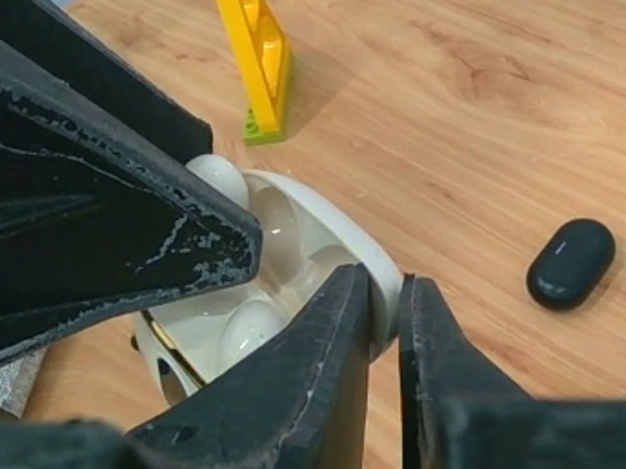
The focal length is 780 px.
The spot at x=408, y=149: more than 100 centimetres from the lens or not?
1) No
2) Yes
Answer: 1
What's the range from the camera to the spot at x=424, y=106?
1) 107.6 centimetres
2) 32.9 centimetres
3) 59.5 centimetres
Answer: 3
What's the depth of the spot at x=435, y=226 in this frame?
1) 26.7 centimetres
2) 53.0 centimetres
Answer: 2
Give me the direct distance from the spot at x=494, y=28 to the spot at x=246, y=37.
1) 10.7 centimetres
2) 20.9 centimetres
Answer: 2
Nearer to camera: the spot at x=494, y=28, or the spot at x=557, y=460?
1) the spot at x=557, y=460
2) the spot at x=494, y=28
Answer: 1
Need depth of the spot at x=515, y=204 from the camera.
1) 25.2 centimetres
2) 52.2 centimetres
Answer: 2
Depth of the spot at x=246, y=37 from the viewer?
1) 55.6 centimetres
2) 14.8 centimetres
3) 28.7 centimetres
Answer: 1
How distant is the spot at x=515, y=204 from the spot at x=557, y=460?
1) 128.1 centimetres
2) 31.9 centimetres
3) 80.6 centimetres
4) 50.7 centimetres
Answer: 4
